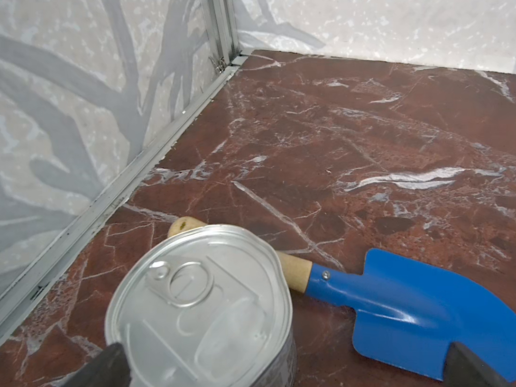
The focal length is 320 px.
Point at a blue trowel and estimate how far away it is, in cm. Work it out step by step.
Position in the image: (421, 308)
Edges: (390, 364), (422, 263)
Apparent span = √((422 − 390)² + (364 − 263)²) = 106 px
Real span ≈ 5.9 cm
Distance from the camera = focal length × real span / apparent span = 320 × 5.9 / 106 = 17.8 cm
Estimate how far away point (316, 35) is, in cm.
44.4
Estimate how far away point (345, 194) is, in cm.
25.1
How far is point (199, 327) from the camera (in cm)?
12.9
